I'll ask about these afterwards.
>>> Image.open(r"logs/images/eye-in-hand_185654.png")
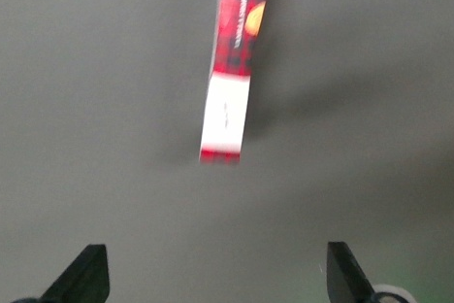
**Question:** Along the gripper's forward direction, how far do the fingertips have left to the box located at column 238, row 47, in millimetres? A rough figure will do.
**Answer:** around 200 mm

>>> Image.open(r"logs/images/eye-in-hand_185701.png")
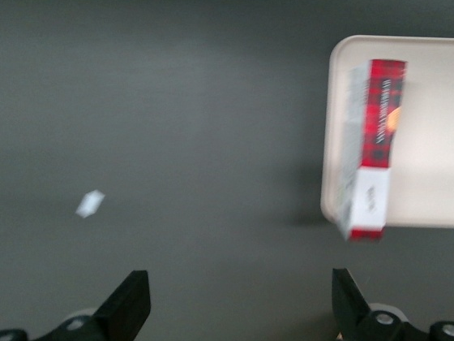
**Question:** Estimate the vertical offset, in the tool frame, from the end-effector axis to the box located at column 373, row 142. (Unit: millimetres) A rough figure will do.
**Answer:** up by 55 mm

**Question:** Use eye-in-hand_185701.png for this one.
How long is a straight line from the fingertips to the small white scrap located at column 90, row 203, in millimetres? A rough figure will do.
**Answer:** around 395 mm

